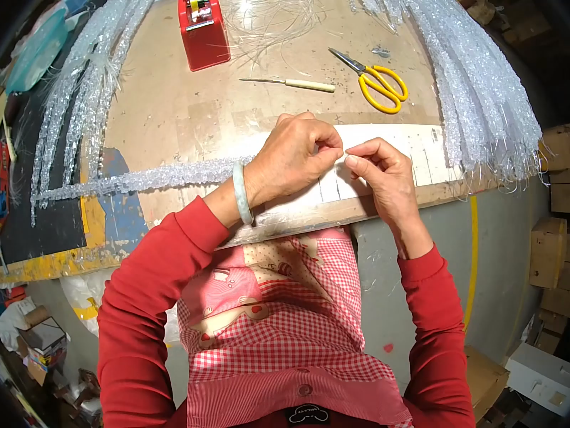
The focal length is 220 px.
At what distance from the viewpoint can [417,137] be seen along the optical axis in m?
0.330

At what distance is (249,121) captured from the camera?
0.991 ft

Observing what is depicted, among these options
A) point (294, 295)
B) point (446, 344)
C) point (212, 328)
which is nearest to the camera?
point (446, 344)

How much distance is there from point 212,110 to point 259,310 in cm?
32.8

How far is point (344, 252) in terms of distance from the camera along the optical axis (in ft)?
1.754

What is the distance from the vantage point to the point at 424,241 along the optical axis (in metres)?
0.245

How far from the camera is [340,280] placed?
0.470m

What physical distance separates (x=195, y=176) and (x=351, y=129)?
0.242 metres

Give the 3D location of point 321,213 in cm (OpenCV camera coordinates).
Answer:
(5.2, -0.1, 31.1)

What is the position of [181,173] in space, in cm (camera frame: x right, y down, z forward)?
(-13.6, -5.4, 26.2)

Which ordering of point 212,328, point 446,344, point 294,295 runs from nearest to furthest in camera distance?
1. point 446,344
2. point 212,328
3. point 294,295

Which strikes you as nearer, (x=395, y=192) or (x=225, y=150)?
(x=395, y=192)

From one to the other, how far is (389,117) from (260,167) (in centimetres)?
26.0

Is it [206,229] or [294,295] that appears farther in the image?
[294,295]

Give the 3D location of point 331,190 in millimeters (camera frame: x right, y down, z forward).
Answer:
(67, -34, 312)

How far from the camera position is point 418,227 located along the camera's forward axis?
24.2 cm

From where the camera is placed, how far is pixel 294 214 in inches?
12.08

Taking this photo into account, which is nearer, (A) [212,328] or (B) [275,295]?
(A) [212,328]

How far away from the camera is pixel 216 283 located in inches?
14.87

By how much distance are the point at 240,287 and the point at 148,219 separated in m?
0.197

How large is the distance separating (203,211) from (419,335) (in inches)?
14.70

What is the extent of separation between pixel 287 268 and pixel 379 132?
1.056 ft

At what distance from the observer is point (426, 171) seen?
32.8cm
